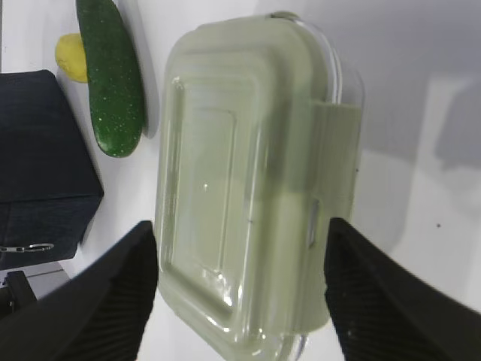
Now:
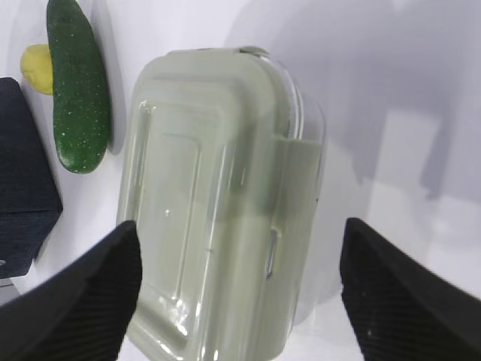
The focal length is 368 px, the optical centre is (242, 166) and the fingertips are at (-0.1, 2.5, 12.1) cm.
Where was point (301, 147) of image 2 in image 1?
[340, 112]
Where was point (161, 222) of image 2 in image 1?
[200, 197]
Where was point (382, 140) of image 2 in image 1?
[426, 104]
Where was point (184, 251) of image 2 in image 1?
[224, 225]
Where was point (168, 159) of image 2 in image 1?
[204, 134]
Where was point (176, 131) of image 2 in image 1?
[211, 105]
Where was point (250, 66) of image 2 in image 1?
[283, 31]
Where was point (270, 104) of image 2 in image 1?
[306, 69]
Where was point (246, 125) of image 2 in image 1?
[281, 94]
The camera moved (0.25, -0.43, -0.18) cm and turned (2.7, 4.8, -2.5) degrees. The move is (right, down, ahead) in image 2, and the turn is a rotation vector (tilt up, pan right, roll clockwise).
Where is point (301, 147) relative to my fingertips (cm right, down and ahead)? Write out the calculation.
Match in image 1: (340, 112)
Lens distortion: small
Without the rotation = (340, 112) rotated by (-2.7, -4.8, 2.5) degrees = (309, 134)
Disparity in y = 134 - 147 = -13 px
Pixels from centre = 134 - 166 = -32 px
Depth = (focal length × move down - pixels from centre × move ahead) / disparity = (368 × (-0.43) - (-32) × (-0.18)) / (-13) = (-158.24 - 5.76) / (-13) = -164 / (-13) = 12.6 cm
Right of the camera = (x - centre x) × depth / focal length = (301 - 242) × 12.6 / 368 = 2.0 cm
Down from the camera = (y - centre y) × depth / focal length = (147 - 166) × 12.6 / 368 = -0.7 cm
Offset = (right, down, depth) - fingertips = (2.0, -0.7, 12.6) - (-0.1, 2.5, 12.1) = (2.1, -3.2, 0.5) cm
Would the fingertips close on that exact spot? no
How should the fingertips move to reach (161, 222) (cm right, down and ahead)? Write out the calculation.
Match in image 1: (200, 197)
Lens distortion: small
Without the rotation = (200, 197) rotated by (-2.7, -4.8, 2.5) degrees = (166, 213)
Disparity in y = 213 - 222 = -9 px, too small to triangulate
Estimated depth ≈ 16.3 cm
Right of the camera = (x - centre x) × depth / focal length = (161 - 242) × 16.3 / 368 = -3.6 cm
Down from the camera = (y - centre y) × depth / focal length = (222 - 166) × 16.3 / 368 = 2.5 cm
Offset = (right, down, depth) - fingertips = (-3.6, 2.5, 16.3) - (-0.1, 2.5, 12.1) = (-3.5, 0.0, 4.2) cm
Would the fingertips close on that exact spot? no
